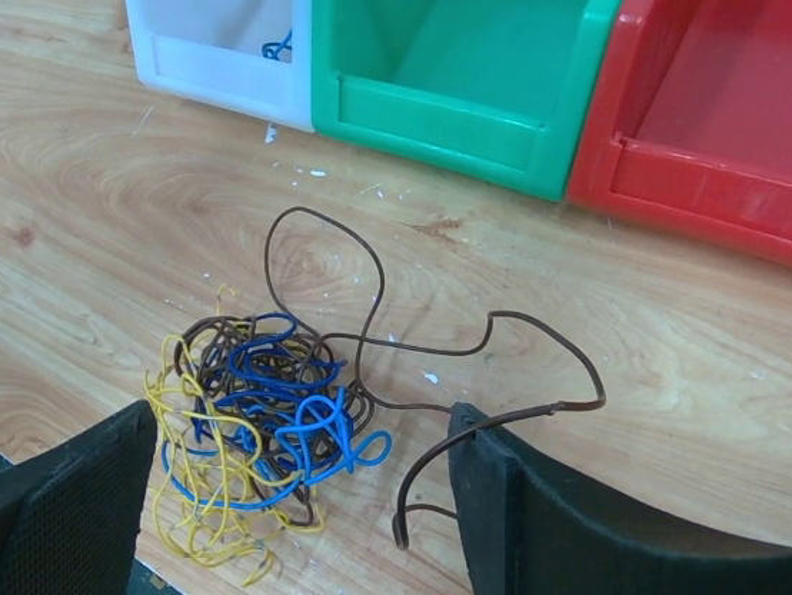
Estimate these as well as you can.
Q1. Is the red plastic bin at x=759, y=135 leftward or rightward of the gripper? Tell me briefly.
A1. Right, I think.

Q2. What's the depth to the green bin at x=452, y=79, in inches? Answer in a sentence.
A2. Its depth is about 12.0 inches.

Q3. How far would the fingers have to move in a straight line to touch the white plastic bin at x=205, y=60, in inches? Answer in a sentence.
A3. The gap is 9.3 inches.

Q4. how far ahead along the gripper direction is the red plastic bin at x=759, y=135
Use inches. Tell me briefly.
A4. 5.5 inches more.

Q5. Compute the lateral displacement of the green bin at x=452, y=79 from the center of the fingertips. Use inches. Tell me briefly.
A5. 2.6 inches right, approximately.

